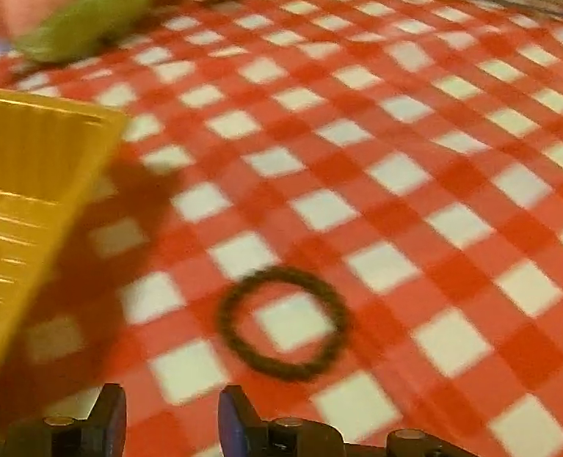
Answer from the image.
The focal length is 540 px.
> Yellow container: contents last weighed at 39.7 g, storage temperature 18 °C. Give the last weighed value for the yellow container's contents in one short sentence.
The yellow container's contents were last weighed at 39.7 g.
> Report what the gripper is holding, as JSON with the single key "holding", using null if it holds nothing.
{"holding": null}
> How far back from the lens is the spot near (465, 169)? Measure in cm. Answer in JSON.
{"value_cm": 32}
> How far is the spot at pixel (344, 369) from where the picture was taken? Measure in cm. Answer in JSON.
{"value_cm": 23}
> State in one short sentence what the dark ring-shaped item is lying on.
The dark ring is lying on a checked cloth.
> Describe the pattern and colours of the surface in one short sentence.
The surface is covered with a red and white checked cloth.
